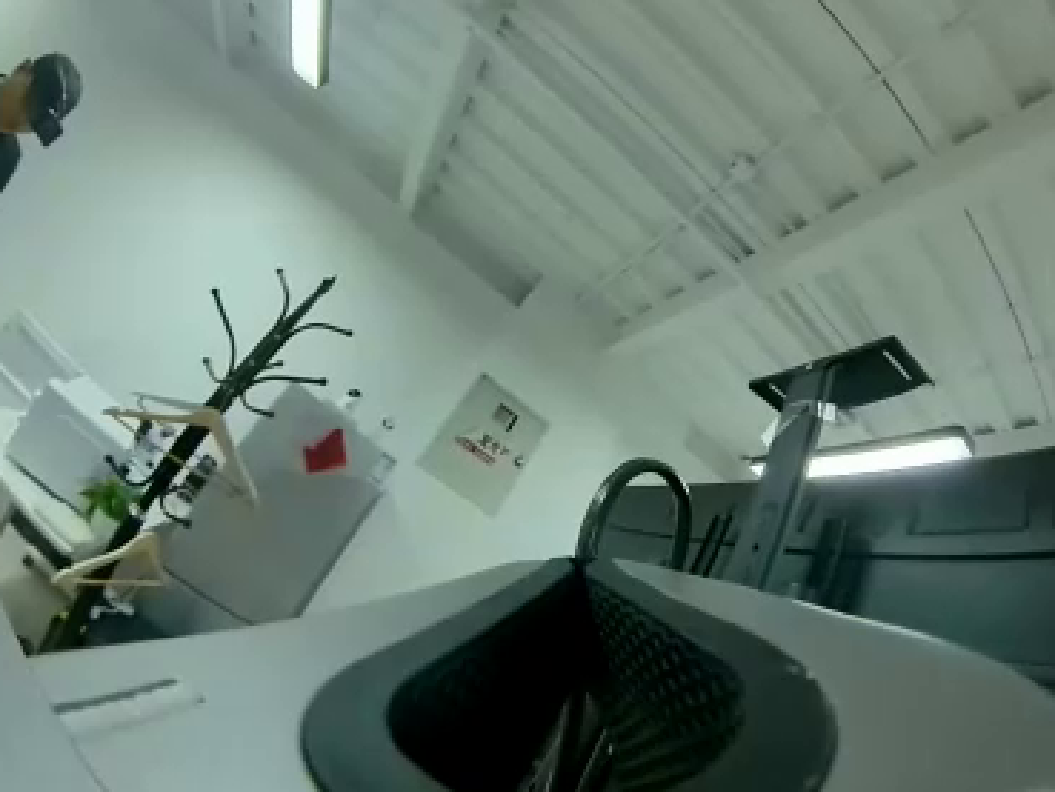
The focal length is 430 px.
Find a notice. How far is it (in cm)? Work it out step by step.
Location: (484, 444)
Edge pixels: (453, 491), (519, 398)
Span in the image = √((519 - 453)² + (491 - 398)²) = 114 px
True span ≈ 59.3 cm
Depth = focal length · true span / span in the image = 430 · 59.3 / 114 = 223.7 cm
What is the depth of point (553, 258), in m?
2.48
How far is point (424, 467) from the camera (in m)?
1.98
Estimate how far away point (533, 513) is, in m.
2.15
